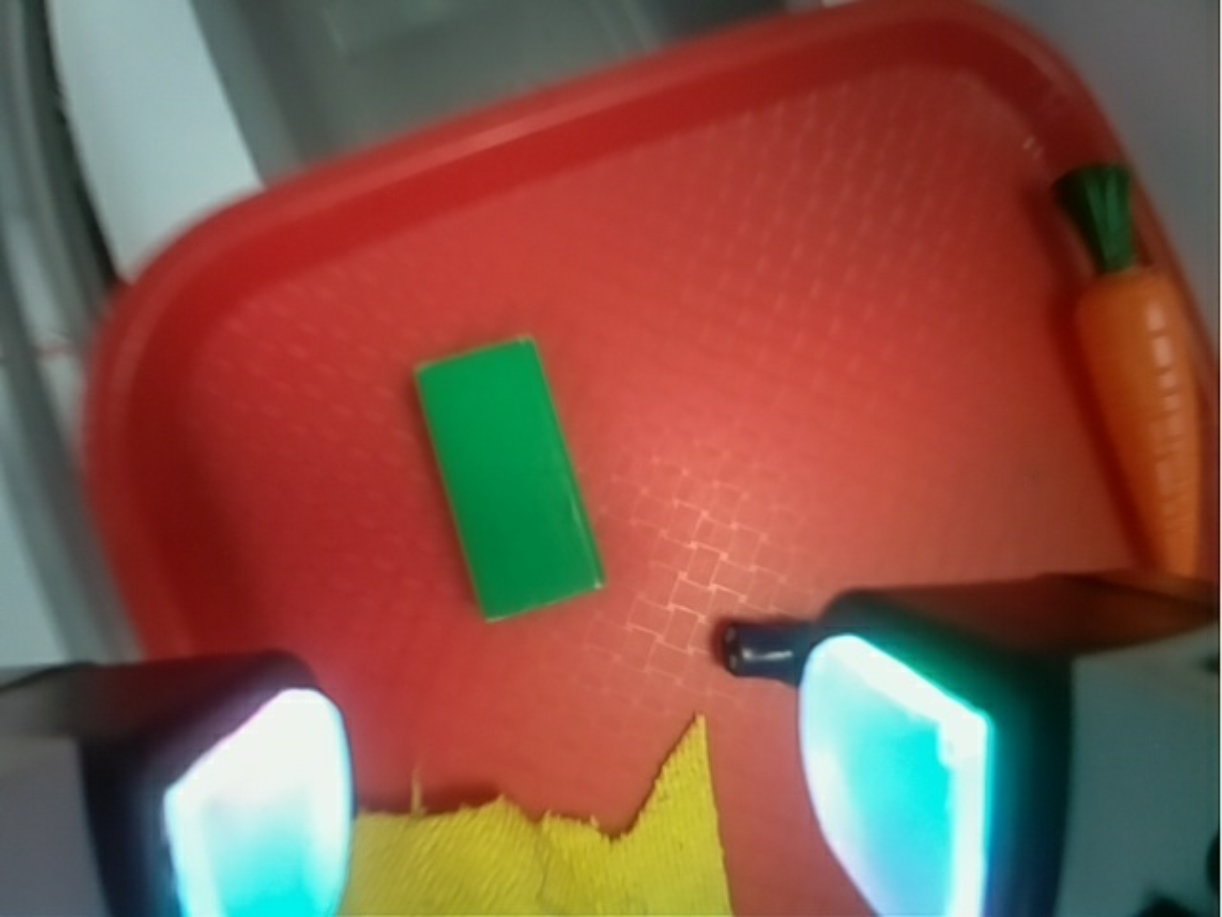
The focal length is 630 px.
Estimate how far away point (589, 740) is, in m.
0.150
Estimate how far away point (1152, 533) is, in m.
0.166
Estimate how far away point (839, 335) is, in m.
0.168
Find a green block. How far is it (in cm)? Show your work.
Pixel: (489, 411)
Opposite edges: (471, 351), (546, 604)
Size in pixels = √((546 - 471)² + (604 - 351)²) = 264 px
Physical size ≈ 5.9 cm
Depth = focal length × physical size / size in pixels = 630 × 5.9 / 264 = 14.1 cm
